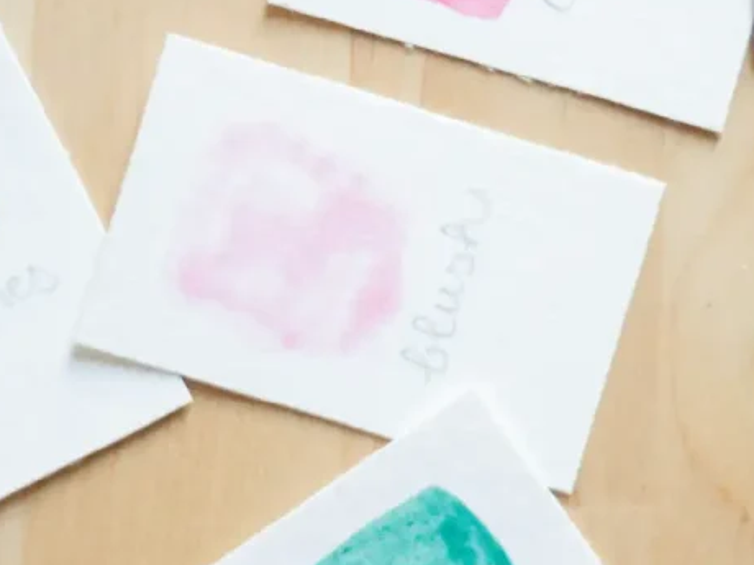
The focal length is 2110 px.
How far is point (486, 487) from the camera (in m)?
0.347
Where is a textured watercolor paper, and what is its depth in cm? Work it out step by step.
Location: (364, 253)
Edge pixels: (118, 202), (622, 313)
Apparent size = √((622 - 118)² + (313 - 202)²) = 516 px
Physical size ≈ 8.5 cm
Distance = focal length × physical size / apparent size = 2110 × 8.5 / 516 = 34.8 cm
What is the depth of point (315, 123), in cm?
34.7
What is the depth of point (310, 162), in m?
0.347
